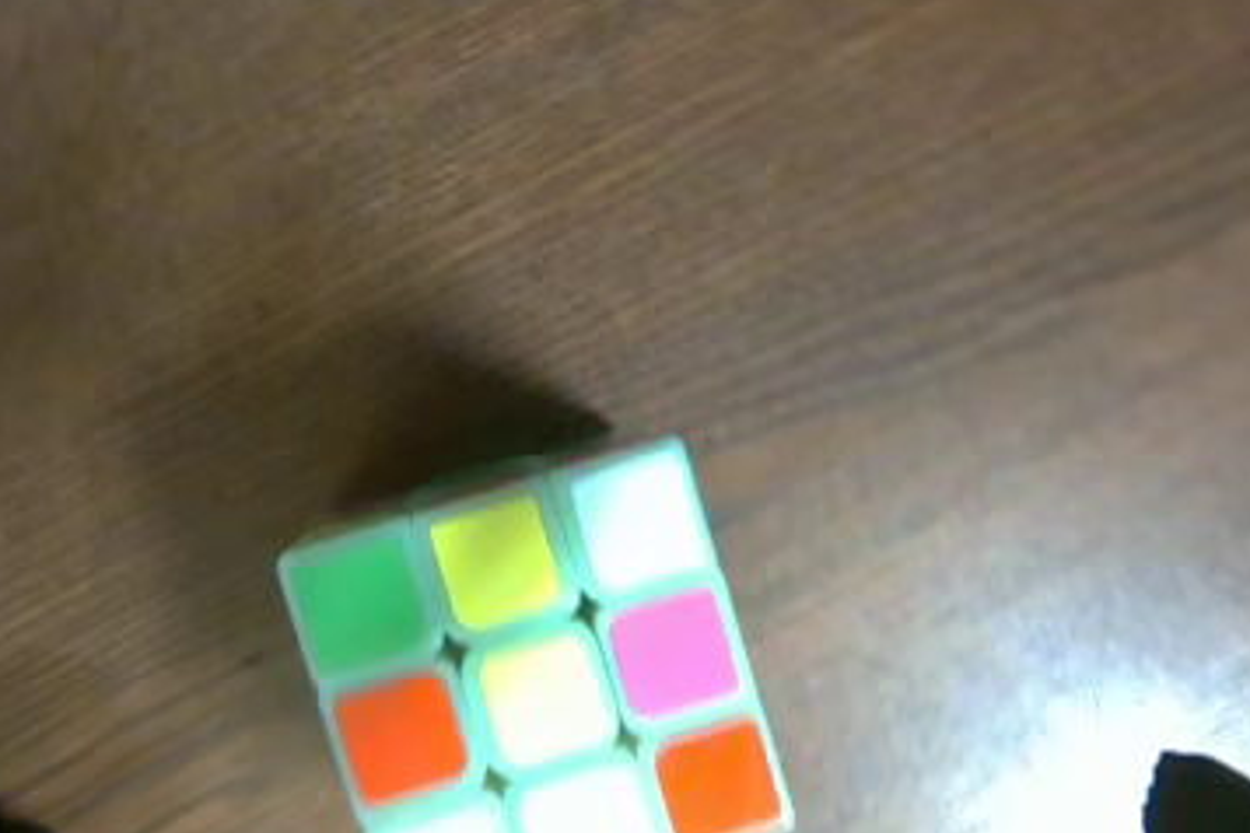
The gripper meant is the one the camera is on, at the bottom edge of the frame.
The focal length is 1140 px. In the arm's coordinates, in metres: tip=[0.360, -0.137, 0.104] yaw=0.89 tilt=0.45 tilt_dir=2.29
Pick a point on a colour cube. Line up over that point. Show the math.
Colour cube: pixel (516, 621)
Where the gripper would land: (500, 680)
Gap right in the image ≈ 0.002 m
Gap up in the image ≈ 0.007 m
Image right, in the arm's axes = (cos(yaw), sin(yaw)) = (cos(0.89), sin(0.89)) = (0.629, 0.777)
Image up, in the arm's axes = (-sin(yaw), cos(yaw)) = (-0.777, 0.629)
Move = gap right · image right + gap up · image up = 0.002 · (0.629, 0.777) + 0.007 · (-0.777, 0.629) = (-0.004, 0.006) m
New position = tip + move = (0.360, -0.137) + (-0.004, 0.006) = (0.356, -0.131) m
Distance to move = √((-0.004)² + 0.006²) = 0.007 m
Lined up to begin with (within 0.02 m)? 0.007 < 0.02, so yes
